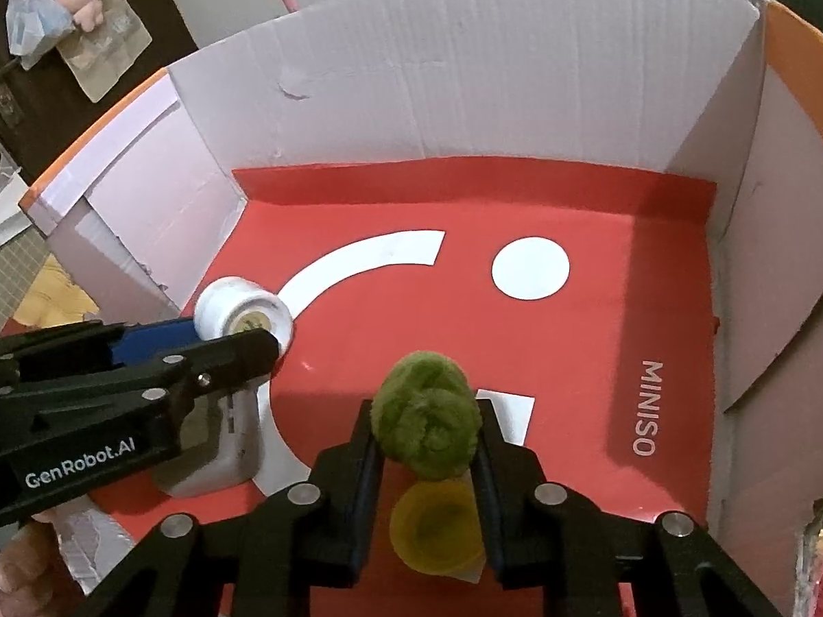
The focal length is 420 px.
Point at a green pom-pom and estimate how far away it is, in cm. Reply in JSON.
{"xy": [427, 419], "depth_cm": 9.5}
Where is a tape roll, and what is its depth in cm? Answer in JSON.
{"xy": [233, 305], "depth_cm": 14.9}
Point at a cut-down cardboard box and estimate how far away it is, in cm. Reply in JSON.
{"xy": [667, 225], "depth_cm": 15.9}
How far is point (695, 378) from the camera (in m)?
0.123
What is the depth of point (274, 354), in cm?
16.1
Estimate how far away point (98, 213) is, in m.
0.158
